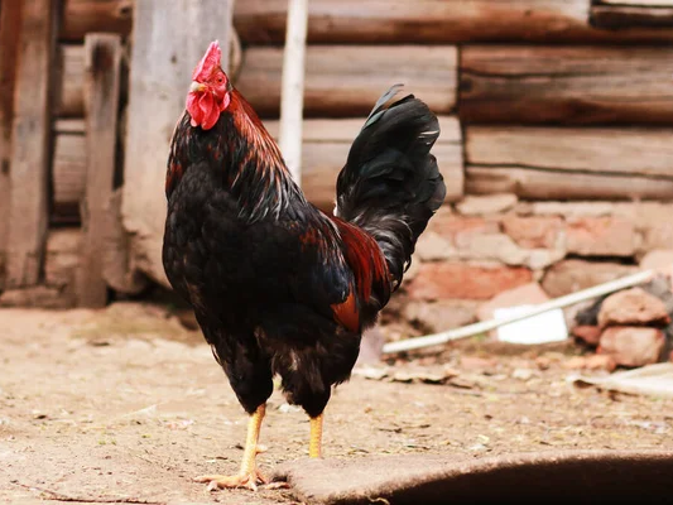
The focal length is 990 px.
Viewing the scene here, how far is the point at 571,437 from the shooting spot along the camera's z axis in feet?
16.0

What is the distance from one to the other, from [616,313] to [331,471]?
4132 millimetres

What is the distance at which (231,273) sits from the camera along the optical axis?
349 cm

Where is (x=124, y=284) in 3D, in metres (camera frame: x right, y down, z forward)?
(-1.61, 0.24, 7.53)

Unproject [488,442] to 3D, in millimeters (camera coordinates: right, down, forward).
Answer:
(714, 895, 4674)

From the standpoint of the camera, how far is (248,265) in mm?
3487

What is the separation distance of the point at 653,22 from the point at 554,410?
3398mm

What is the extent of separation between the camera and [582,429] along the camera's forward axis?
5086 millimetres

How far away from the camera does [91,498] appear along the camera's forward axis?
303 centimetres

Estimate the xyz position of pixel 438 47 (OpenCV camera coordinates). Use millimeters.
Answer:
(794, -1593, 7702)

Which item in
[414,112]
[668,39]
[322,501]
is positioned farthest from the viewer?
[668,39]

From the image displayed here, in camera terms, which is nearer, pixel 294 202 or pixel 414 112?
pixel 294 202

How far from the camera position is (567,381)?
631 centimetres

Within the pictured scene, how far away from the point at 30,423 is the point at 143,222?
270 cm

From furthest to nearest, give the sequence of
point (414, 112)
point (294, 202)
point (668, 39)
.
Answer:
point (668, 39) → point (414, 112) → point (294, 202)

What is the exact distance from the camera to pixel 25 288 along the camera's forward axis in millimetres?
7918

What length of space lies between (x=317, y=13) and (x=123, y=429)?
415 centimetres

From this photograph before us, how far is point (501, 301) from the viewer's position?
7481 mm

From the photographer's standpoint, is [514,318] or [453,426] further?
[514,318]

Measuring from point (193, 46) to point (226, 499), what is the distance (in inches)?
169

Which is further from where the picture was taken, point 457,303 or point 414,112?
point 457,303

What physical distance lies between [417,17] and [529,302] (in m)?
2.34

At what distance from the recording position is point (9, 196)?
7.99 metres
